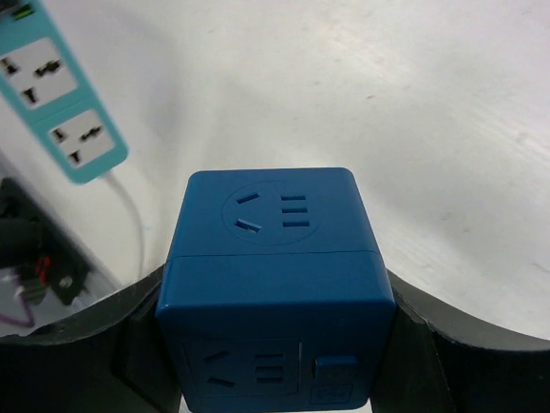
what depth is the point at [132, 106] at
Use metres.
About 0.394 metres.
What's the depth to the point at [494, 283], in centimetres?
About 24.3 centimetres.
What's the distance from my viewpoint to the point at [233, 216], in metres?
About 0.111 metres.
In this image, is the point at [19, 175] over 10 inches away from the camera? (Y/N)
Y.
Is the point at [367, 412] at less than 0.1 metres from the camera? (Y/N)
N.
